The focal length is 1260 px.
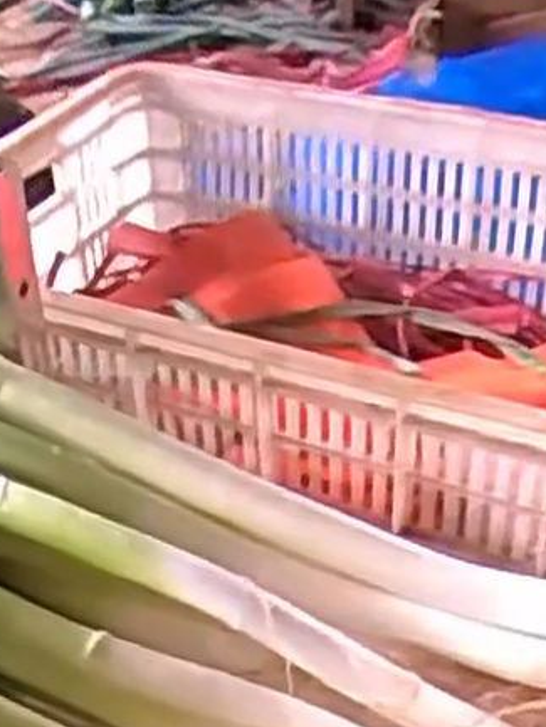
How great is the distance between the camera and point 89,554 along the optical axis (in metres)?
0.525

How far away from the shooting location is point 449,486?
2.248 feet

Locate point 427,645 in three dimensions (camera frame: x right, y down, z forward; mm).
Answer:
(69, 125, 550)

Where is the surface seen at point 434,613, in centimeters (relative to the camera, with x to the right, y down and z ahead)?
(7.2, 11.1, 55.3)

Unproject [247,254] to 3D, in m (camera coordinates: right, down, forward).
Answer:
(-0.020, -0.082, 0.975)

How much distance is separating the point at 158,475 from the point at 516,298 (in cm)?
44.7

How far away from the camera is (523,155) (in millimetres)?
888

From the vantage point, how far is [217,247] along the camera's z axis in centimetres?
99.3

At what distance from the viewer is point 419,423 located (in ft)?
2.162

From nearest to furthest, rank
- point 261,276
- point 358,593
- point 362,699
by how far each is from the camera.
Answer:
point 362,699 → point 358,593 → point 261,276

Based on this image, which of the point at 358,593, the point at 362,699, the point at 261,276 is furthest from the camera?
the point at 261,276

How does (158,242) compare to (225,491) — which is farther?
(158,242)

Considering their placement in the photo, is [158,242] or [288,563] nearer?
[288,563]

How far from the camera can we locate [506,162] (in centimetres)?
90.4

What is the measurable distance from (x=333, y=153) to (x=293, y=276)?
0.331 feet

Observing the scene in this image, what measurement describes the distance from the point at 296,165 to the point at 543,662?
55.0cm

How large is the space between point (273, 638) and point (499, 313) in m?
0.491

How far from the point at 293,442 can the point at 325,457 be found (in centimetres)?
2.0

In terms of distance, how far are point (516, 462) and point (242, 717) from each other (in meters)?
0.216

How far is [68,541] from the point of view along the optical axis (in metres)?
0.528

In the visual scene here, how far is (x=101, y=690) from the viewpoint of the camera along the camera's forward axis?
50.9cm

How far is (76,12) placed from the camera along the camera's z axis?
196.1cm

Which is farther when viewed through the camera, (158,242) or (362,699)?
(158,242)
